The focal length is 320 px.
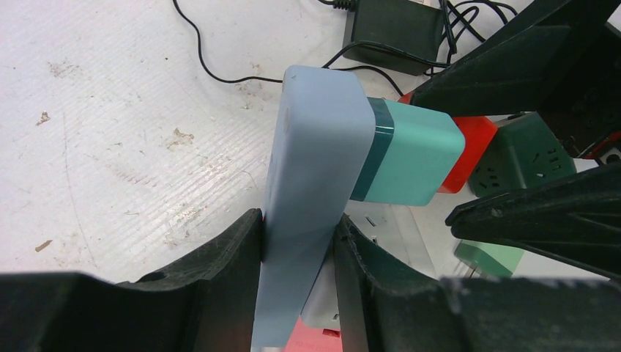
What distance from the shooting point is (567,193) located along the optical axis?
0.342 feet

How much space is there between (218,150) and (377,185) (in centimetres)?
15.4

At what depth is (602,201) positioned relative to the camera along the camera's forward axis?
0.335 ft

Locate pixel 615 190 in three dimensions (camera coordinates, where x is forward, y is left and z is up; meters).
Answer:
(0.098, -0.096, -0.003)

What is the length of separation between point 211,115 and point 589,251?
238mm

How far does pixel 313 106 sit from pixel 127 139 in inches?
7.74

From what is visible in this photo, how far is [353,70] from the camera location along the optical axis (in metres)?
0.266

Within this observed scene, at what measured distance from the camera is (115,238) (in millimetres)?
236

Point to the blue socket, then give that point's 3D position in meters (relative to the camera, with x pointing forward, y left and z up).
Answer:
(315, 147), at (0.099, -0.002, 0.010)

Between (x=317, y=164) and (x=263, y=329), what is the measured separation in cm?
10.1

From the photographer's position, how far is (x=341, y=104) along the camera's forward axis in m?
0.101

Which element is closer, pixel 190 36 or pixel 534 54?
pixel 534 54

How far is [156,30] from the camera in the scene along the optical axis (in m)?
0.240

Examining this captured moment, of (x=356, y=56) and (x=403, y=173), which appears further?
(x=356, y=56)

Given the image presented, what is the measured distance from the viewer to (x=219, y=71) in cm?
24.8

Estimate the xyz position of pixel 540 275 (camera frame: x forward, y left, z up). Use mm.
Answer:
(294, -218, -89)

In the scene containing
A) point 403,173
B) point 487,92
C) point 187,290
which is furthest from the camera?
point 487,92

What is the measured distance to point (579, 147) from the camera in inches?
6.17
